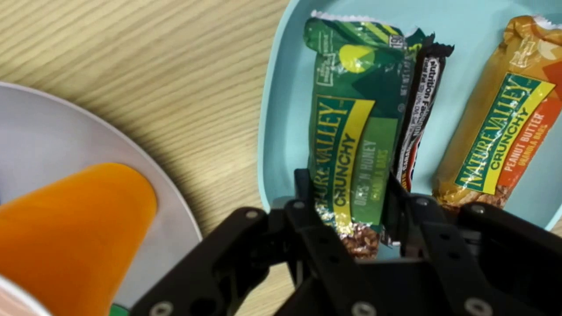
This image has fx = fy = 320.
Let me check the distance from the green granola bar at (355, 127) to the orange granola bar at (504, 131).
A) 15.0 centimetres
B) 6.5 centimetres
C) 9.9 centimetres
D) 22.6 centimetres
C) 9.9 centimetres
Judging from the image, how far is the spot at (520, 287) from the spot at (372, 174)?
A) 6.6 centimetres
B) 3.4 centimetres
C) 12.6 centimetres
A) 6.6 centimetres
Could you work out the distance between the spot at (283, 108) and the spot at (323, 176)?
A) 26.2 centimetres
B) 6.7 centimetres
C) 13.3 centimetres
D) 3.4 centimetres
B) 6.7 centimetres
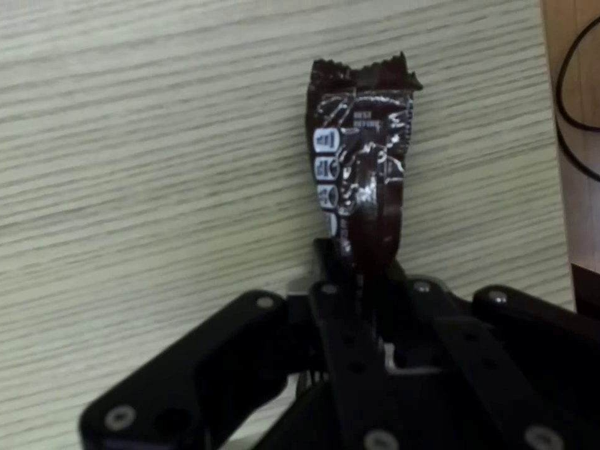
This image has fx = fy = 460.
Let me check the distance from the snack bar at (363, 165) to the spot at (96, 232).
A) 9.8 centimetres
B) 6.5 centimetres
A) 9.8 centimetres
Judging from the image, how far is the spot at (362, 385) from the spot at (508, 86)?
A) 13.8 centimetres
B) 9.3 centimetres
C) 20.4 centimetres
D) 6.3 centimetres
A) 13.8 centimetres
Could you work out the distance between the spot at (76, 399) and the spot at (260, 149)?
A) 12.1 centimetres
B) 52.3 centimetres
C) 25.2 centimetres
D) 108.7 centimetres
A) 12.1 centimetres
